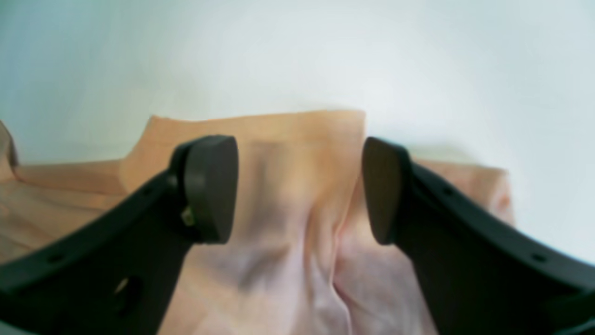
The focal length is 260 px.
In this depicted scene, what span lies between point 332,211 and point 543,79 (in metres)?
0.138

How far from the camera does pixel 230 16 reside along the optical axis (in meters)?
0.209

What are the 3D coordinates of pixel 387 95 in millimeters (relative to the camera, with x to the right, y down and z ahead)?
(58, -47, 164)

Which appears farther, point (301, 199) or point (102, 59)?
point (102, 59)

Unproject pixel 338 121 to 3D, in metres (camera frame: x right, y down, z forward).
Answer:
(0.027, -0.031, 0.171)

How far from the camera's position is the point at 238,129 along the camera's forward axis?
7.76 inches

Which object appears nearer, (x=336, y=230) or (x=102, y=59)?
(x=336, y=230)

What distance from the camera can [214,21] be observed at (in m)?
0.213

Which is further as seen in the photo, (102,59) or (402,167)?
(102,59)

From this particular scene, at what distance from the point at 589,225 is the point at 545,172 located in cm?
3.1

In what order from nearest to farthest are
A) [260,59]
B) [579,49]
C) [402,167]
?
[402,167] < [579,49] < [260,59]

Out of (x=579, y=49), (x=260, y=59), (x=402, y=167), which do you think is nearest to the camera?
(x=402, y=167)

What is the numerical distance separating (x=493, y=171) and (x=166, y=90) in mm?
250

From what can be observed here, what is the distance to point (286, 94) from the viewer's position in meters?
0.187

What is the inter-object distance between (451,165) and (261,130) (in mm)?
126

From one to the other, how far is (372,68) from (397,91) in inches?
0.92

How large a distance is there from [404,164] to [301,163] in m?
0.103

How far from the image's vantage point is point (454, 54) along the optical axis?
0.497ft

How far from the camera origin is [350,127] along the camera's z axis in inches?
6.63

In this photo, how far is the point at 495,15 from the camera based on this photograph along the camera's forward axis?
0.143m

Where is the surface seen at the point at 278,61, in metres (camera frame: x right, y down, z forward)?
(-0.015, -0.080, 0.192)

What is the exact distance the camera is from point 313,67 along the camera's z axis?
182mm

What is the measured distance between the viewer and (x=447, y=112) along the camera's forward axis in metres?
0.152
